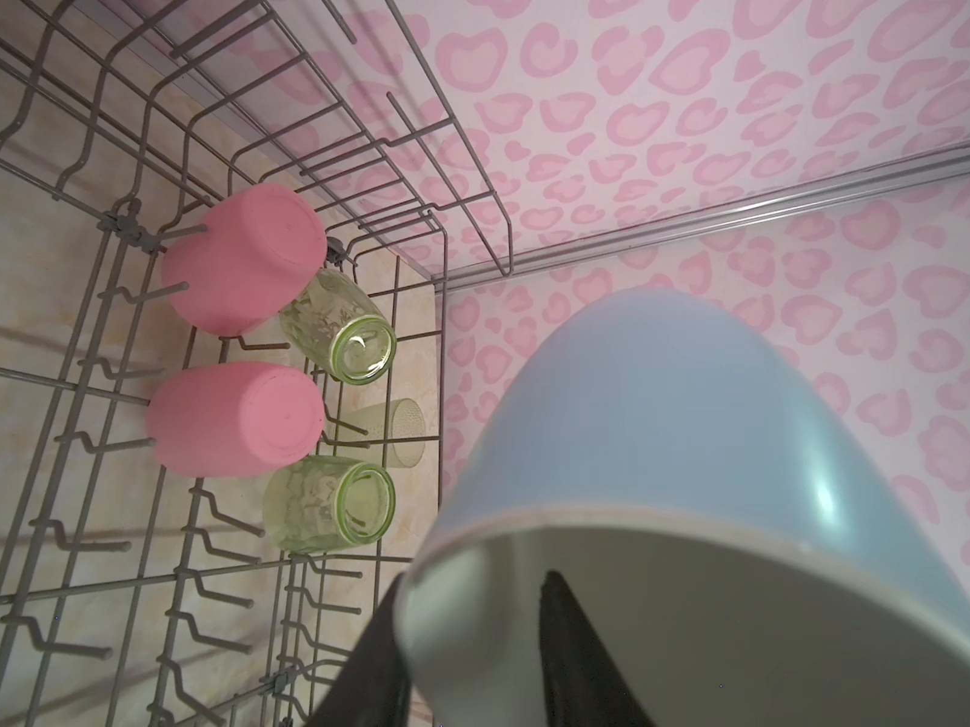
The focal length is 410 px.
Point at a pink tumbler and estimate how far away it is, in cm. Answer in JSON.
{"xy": [247, 266], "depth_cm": 25.4}
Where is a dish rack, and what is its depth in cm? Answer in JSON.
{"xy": [106, 294], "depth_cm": 27.1}
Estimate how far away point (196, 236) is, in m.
0.264
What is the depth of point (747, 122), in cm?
51.3
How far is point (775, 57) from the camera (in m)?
0.433
